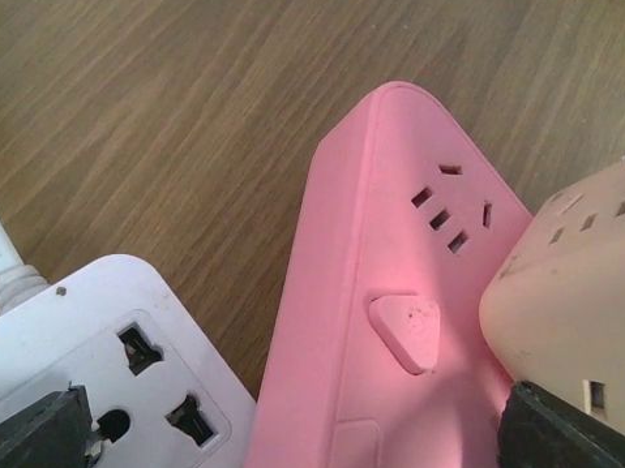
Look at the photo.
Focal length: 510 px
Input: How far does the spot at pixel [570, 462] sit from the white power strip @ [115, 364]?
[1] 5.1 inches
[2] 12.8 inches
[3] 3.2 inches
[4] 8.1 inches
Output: 3
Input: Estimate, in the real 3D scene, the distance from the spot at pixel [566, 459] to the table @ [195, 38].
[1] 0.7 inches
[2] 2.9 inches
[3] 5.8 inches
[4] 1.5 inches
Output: 3
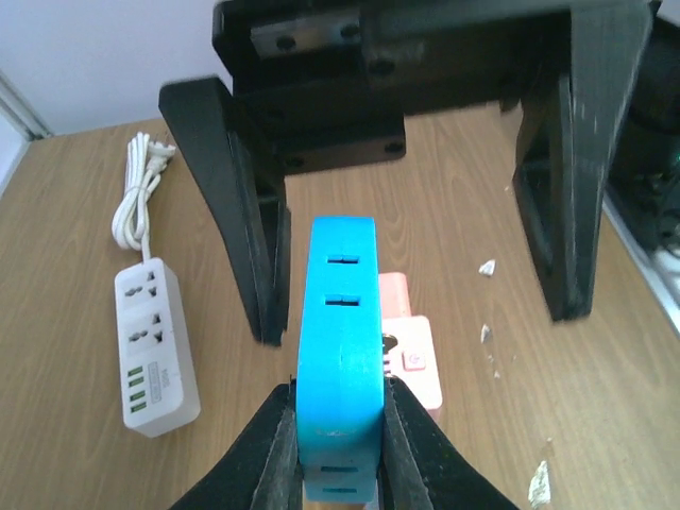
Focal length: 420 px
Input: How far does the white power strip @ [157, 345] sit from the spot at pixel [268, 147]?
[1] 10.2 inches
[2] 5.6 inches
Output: 1
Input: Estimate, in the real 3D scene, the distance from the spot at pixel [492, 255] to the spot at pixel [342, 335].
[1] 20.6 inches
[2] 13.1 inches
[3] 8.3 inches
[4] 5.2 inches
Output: 2
